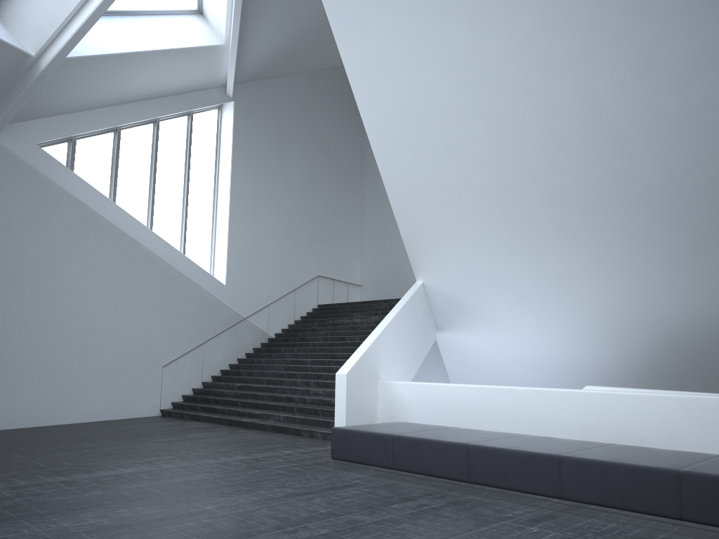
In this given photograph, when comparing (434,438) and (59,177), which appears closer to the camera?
(434,438)

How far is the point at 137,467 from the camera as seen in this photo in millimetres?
8558

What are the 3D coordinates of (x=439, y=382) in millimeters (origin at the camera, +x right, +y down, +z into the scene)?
(2938, 4155, 22959)

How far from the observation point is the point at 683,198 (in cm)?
1005

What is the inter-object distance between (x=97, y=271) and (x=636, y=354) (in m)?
12.5

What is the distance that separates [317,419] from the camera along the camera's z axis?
12543 mm

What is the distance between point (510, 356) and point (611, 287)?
5.21m

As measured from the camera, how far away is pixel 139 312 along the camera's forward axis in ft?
52.1

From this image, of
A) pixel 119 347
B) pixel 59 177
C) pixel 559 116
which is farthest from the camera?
pixel 119 347

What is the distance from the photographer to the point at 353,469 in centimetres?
847

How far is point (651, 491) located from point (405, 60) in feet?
28.0

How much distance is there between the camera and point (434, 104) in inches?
472

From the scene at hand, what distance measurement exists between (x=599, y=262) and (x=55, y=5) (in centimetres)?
1122

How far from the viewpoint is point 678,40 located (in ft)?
27.2

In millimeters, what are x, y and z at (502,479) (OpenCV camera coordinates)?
(1573, 2316, 6856)

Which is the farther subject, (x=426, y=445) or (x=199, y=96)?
(x=199, y=96)

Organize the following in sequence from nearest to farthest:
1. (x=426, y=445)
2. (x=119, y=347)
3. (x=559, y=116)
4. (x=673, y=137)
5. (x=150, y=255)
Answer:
(x=426, y=445) → (x=673, y=137) → (x=559, y=116) → (x=119, y=347) → (x=150, y=255)

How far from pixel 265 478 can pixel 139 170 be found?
11531 mm

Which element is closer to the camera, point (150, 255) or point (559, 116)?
point (559, 116)

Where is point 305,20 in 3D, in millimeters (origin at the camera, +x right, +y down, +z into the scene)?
(-1648, -7538, 18857)

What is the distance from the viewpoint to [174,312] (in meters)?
16.9

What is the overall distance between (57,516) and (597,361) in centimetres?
1239

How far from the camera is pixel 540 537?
543 centimetres
